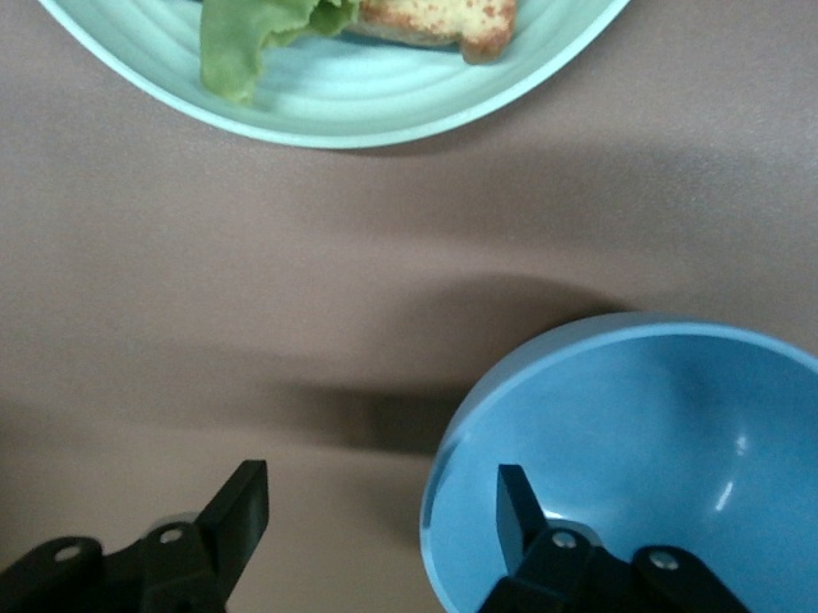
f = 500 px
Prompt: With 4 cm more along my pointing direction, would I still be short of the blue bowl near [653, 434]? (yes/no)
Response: no

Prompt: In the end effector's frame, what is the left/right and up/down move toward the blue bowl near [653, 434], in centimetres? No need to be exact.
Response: right by 10 cm and up by 1 cm

